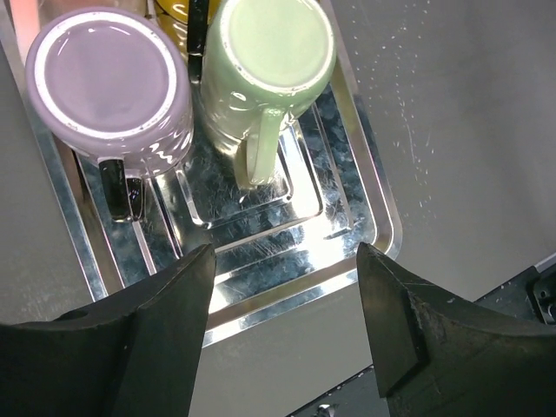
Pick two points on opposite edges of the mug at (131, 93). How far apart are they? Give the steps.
Actual size ≈ 7.7 cm
Edge pixels: (65, 141), (181, 58)
Apparent size = sqrt((181 - 65)^2 + (141 - 58)^2) = 143 px
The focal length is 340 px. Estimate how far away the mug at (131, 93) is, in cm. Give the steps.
Depth = focal length * actual size / apparent size = 340 * 7.7 / 143 = 18.3 cm
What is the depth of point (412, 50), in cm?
33.6
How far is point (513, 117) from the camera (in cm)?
36.6
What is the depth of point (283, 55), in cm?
20.5
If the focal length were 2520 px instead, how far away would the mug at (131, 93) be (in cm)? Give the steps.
Depth = focal length * actual size / apparent size = 2520 * 7.7 / 143 = 135.7 cm
